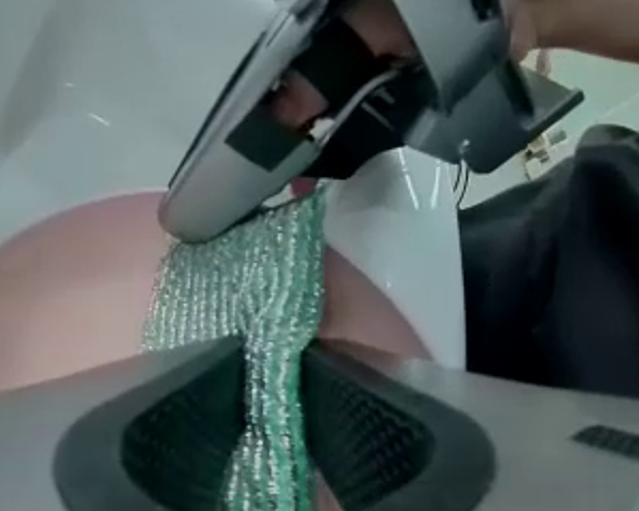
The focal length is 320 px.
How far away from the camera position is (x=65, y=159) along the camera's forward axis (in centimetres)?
15.6

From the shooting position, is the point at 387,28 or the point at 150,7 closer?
the point at 387,28

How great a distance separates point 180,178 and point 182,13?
13.1 cm

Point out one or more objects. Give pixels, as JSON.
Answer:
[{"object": "green scrubber", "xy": [244, 289]}]

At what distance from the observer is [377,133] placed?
15.3 cm

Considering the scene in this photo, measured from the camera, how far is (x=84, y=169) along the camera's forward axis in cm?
16.5

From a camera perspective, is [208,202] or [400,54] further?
[208,202]

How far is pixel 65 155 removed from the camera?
156 millimetres

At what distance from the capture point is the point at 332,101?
9.5 centimetres

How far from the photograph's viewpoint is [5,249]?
131mm

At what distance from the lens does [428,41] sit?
0.07 metres

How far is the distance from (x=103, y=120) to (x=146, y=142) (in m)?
0.03

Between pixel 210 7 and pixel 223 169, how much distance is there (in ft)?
0.44

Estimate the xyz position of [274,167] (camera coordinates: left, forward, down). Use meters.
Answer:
(0.015, 0.103, -0.029)

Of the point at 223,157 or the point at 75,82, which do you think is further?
the point at 75,82

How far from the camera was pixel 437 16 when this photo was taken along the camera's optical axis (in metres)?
0.07

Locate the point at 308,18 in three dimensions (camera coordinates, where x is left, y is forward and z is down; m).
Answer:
(0.001, 0.070, -0.062)

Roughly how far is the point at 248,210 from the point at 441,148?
0.08 meters
